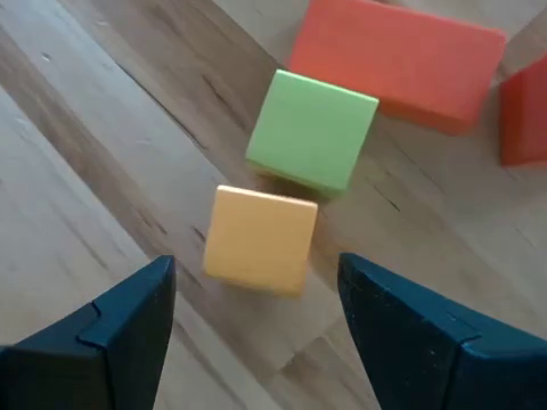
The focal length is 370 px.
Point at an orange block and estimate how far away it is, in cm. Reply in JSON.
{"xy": [405, 56], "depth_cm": 11.5}
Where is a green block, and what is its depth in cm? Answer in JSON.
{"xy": [316, 115], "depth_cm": 10.7}
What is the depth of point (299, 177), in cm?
10.8
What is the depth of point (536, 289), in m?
0.12
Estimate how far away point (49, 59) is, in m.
0.16
